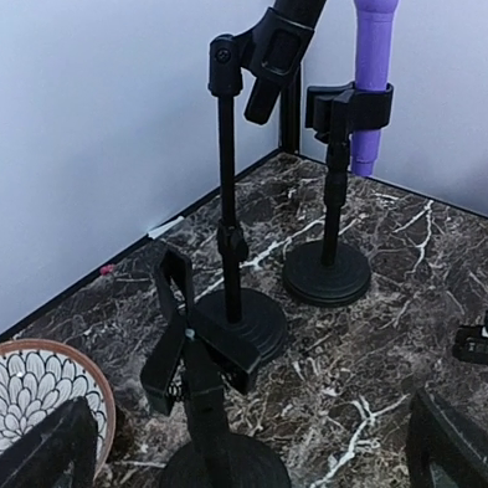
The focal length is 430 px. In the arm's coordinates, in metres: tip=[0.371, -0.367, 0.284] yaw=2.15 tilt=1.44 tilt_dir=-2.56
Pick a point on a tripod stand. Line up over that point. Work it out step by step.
Tripod stand: at (220, 462)
Going straight down, the gripper lands: below the image
Gap right in the image ≈ -0.024 m
Gap up in the image ≈ 0.066 m
Image right, in the arm's axes = (cos(yaw), sin(yaw)) = (cos(2.15), sin(2.15)) = (-0.547, 0.837)
Image up, in the arm's axes = (-sin(yaw), cos(yaw)) = (-0.837, -0.547)
Move = gap right × image right + gap up × image up = -0.024 × (-0.547, 0.837) + 0.066 × (-0.837, -0.547) = (-0.042, -0.056) m
Goal = tip + move = (0.371, -0.367) + (-0.042, -0.056) = (0.329, -0.423) m
Distance to move = √((-0.042)² + (-0.056)²) = 0.070 m
Lined up before moving (within 0.02 m)? 0.070 ≥ 0.02, so no
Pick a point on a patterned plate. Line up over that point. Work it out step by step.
Patterned plate: at (13, 383)
Going straight down, the gripper lands: below the image
Gap right in the image ≈ -0.253 m
Gap up in the image ≈ 0.167 m
Image right, in the arm's axes = (cos(yaw), sin(yaw)) = (cos(2.15), sin(2.15)) = (-0.547, 0.837)
Image up, in the arm's axes = (-sin(yaw), cos(yaw)) = (-0.837, -0.547)
Move = gap right × image right + gap up × image up = -0.253 × (-0.547, 0.837) + 0.167 × (-0.837, -0.547) = (-0.001, -0.303) m
Goal = tip + move = (0.371, -0.367) + (-0.001, -0.303) = (0.370, -0.670) m
Distance to move = √((-0.001)² + (-0.303)²) = 0.303 m
Lined up before moving (within 0.02 m)? 0.303 ≥ 0.02, so no
